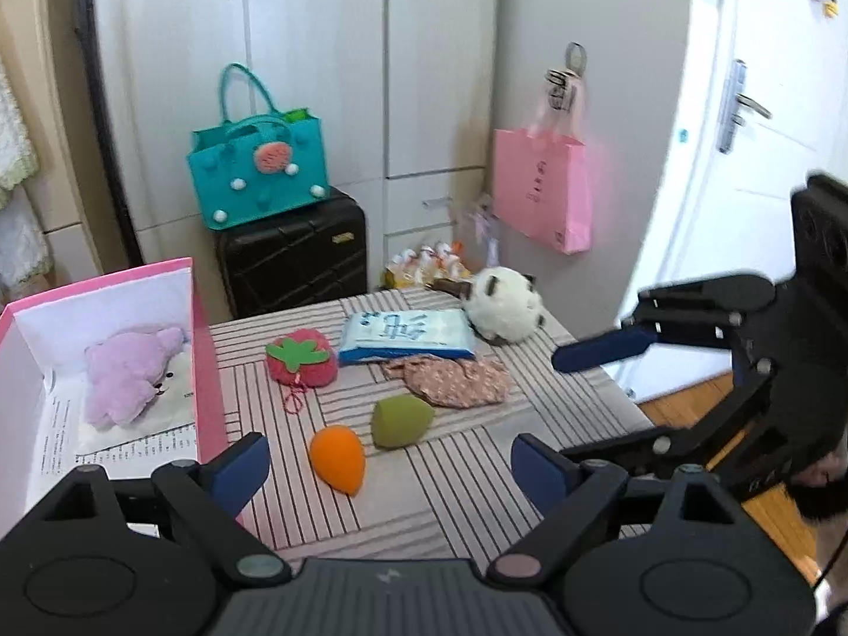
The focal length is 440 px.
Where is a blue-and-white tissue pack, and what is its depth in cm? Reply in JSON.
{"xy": [371, 336], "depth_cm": 39.3}
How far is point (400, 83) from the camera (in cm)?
99.2
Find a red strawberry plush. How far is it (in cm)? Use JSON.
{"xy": [303, 352], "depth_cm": 36.1}
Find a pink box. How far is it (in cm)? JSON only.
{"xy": [42, 352], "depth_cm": 32.9}
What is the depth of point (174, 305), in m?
0.358
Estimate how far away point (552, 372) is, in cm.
39.7
